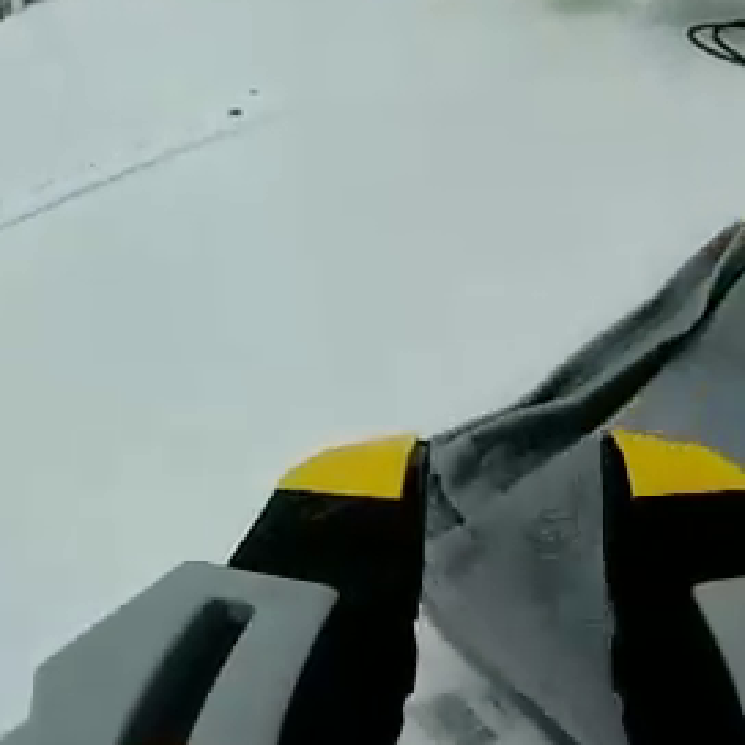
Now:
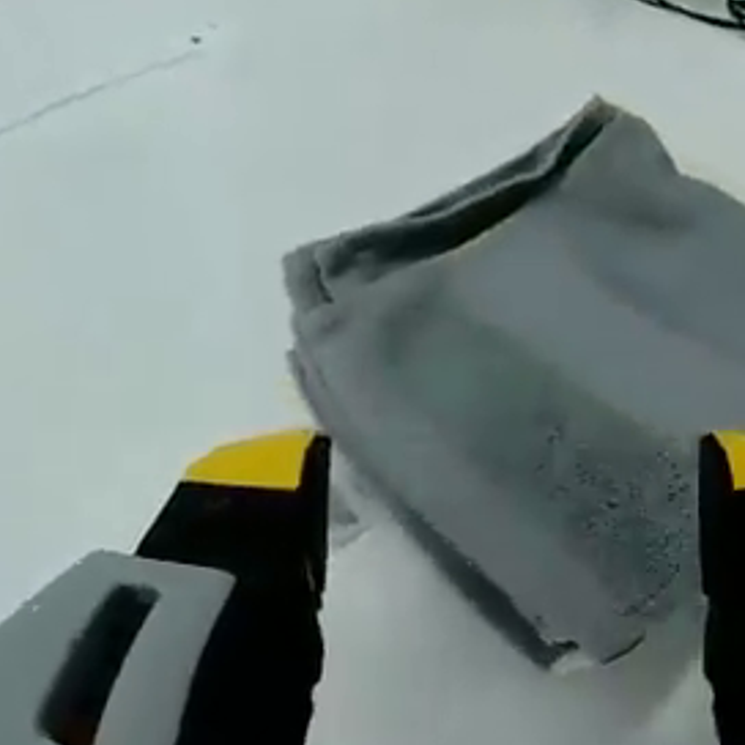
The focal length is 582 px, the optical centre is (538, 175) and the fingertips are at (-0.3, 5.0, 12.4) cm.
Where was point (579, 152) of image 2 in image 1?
[725, 294]
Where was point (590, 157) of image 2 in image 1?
[736, 299]
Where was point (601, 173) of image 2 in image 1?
out of view
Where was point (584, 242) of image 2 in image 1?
[730, 405]
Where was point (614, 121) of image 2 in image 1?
out of view
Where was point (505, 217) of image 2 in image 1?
[644, 385]
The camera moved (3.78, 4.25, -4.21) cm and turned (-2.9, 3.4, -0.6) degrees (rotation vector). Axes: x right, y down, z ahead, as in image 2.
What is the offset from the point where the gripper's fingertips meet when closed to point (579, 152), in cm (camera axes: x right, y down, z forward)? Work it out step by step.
Match in image 1: (725, 294)
Lens distortion: small
Without the rotation = (725, 294) rotated by (2.9, -3.4, 0.6) degrees = (685, 264)
Shift in y = 264 - 152 = 112 px
Pixels from centre = 264 - 175 = 89 px
Depth = (focal length * move down - pixels from centre * move ahead) / shift = (582 * 4.25 - 89 * (-4.21)) / 112 = (2473.5 - (-374.69)) / 112 = 2848.19 / 112 = 25.4 cm
Right of the camera = (x - centre x) * depth / focal length = (579 - 538) * 25.4 / 582 = 1.8 cm
Down from the camera = (y - centre y) * depth / focal length = (152 - 175) * 25.4 / 582 = -1.0 cm
Offset = (right, down, depth) - fingertips = (1.8, -1.0, 25.4) - (-0.3, 5.0, 12.4) = (2.1, -6.0, 13.0) cm
Between the fingers? no
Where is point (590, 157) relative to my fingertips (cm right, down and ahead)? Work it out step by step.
Match in image 1: (736, 299)
Lens distortion: small
Without the rotation = (736, 299) rotated by (2.9, -3.4, 0.6) degrees = (695, 268)
Shift in y = 268 - 157 = 111 px
Pixels from centre = 268 - 175 = 93 px
Depth = (focal length * move down - pixels from centre * move ahead) / shift = (582 * 4.25 - 93 * (-4.21)) / 111 = (2473.5 - (-391.53)) / 111 = 2865.03 / 111 = 25.8 cm
Right of the camera = (x - centre x) * depth / focal length = (590 - 538) * 25.8 / 582 = 2.3 cm
Down from the camera = (y - centre y) * depth / focal length = (157 - 175) * 25.8 / 582 = -0.8 cm
Offset = (right, down, depth) - fingertips = (2.3, -0.8, 25.8) - (-0.3, 5.0, 12.4) = (2.6, -5.8, 13.4) cm
Between the fingers? no
